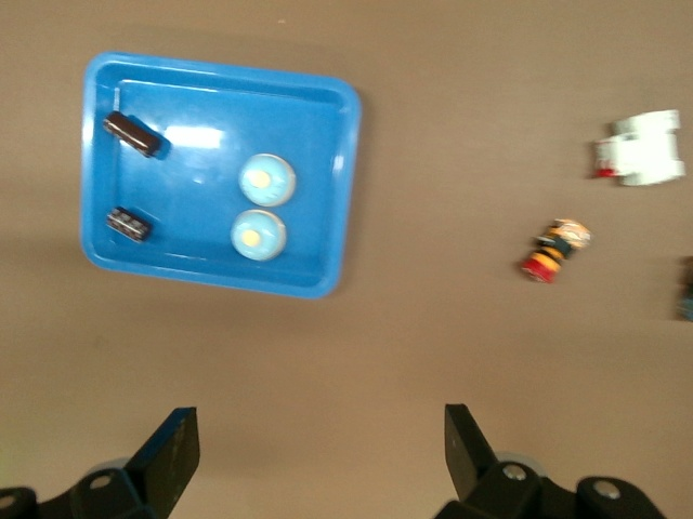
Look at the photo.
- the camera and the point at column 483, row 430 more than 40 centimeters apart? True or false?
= True
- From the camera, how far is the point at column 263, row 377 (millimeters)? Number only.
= 579
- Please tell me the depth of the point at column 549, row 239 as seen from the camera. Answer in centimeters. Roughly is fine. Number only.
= 50
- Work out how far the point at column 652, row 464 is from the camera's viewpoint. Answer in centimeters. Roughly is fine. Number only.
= 56
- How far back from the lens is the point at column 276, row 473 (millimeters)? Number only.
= 603
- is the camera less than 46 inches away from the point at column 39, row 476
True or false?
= True
